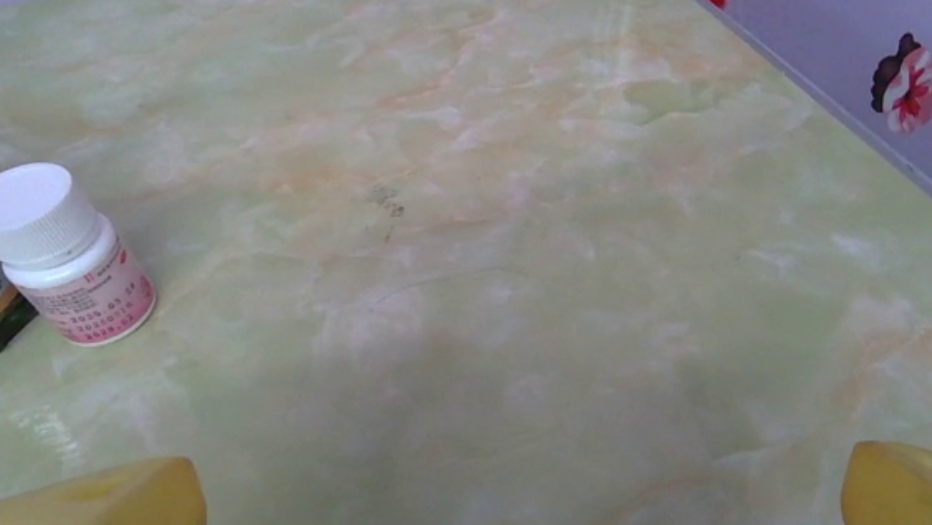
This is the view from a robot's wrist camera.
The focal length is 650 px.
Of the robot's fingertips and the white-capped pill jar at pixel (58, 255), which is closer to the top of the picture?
the white-capped pill jar at pixel (58, 255)
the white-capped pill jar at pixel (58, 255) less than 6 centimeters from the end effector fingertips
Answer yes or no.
no
